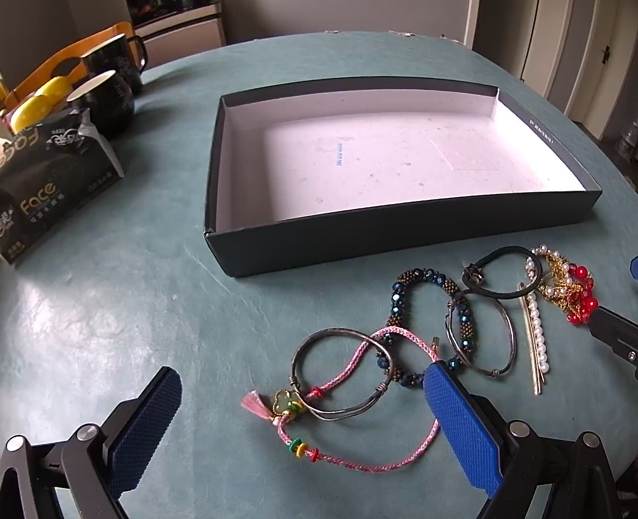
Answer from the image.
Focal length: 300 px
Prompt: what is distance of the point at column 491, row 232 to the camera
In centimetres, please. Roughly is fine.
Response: ~18 centimetres

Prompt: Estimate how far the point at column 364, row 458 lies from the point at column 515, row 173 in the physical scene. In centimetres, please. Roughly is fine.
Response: ~25 centimetres

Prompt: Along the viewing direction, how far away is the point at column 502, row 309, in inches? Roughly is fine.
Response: ~6 inches

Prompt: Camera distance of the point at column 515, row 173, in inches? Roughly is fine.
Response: ~9 inches

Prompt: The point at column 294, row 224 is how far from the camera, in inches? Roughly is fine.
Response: ~5 inches

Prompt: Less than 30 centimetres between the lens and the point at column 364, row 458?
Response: yes

